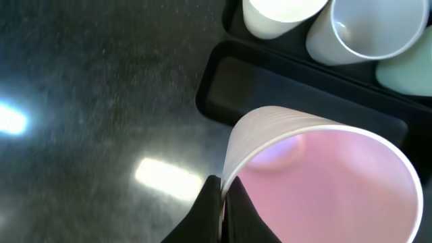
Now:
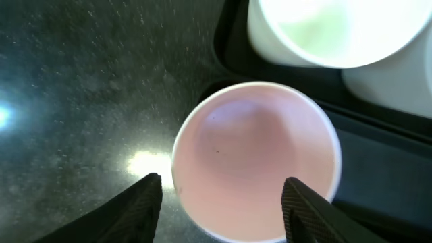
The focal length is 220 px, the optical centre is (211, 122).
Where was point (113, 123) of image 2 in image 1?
[150, 79]
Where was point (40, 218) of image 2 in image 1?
[97, 144]
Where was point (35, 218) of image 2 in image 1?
[93, 144]
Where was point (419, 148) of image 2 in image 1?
[359, 101]
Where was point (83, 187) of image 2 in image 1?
[127, 123]
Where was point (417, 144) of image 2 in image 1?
[356, 98]
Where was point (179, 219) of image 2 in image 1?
[191, 149]
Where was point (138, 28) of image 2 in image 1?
[170, 19]
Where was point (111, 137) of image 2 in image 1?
[148, 89]
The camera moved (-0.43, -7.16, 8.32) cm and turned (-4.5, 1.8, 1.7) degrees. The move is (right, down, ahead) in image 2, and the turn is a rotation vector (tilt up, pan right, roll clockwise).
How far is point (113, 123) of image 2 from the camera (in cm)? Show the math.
Match in image 1: (150, 79)
Lens distortion: small
With the camera's turn undone = (150, 79) rotated by (4.5, -1.8, -1.7) degrees = (140, 62)
Shift in y = 62 − 123 = -61 px
Pixels from centre = 62 − 122 = -60 px
Depth = (focal length × move down − pixels from centre × move ahead) / shift = (220 × (-7.16) − (-60) × 8.32) / (-61) = (-1575.2 − (-499.2)) / (-61) = -1076 / (-61) = 17.6 cm
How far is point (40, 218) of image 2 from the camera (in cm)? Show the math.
Match in image 1: (97, 144)
Lens distortion: small
With the camera's turn undone = (97, 144) rotated by (4.5, -1.8, -1.7) degrees = (89, 130)
Shift in y = 130 − 218 = -88 px
Pixels from centre = 130 − 122 = 8 px
Depth = (focal length × move down − pixels from centre × move ahead) / shift = (220 × (-7.16) − 8 × 8.32) / (-88) = (-1575.2 − 66.56) / (-88) = -1641.76 / (-88) = 18.7 cm
